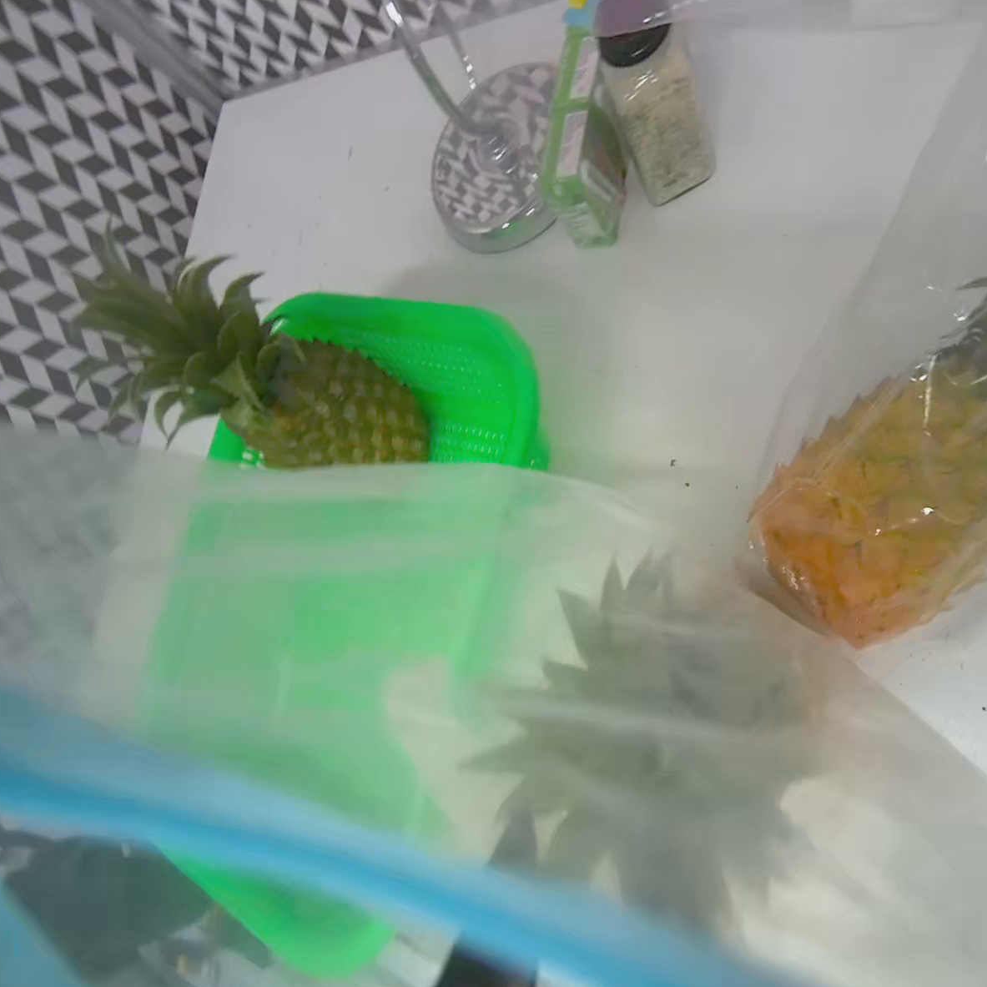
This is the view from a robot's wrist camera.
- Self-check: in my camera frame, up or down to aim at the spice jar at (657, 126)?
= up
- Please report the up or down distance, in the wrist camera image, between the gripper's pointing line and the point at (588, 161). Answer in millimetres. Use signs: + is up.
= 118
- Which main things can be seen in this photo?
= Pineapples, a green basket, plastic bags, a jar, a green box and a metal stand
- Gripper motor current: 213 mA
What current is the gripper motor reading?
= The gripper motor current is 213 mA.
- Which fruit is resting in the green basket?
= Pineapple
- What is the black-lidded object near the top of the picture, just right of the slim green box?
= It is a clear jar filled with a pale, greenish seasoning.
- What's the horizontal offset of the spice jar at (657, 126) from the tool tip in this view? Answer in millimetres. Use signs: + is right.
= 67
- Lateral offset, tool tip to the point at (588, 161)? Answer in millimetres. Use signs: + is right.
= 25
